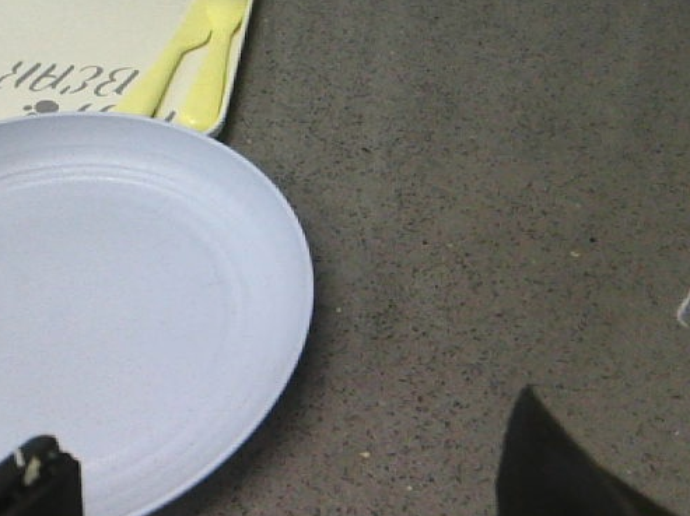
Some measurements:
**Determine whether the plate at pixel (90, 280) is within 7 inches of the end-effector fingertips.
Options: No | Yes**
No

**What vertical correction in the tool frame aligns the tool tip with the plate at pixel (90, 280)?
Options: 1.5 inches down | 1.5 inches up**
1.5 inches down

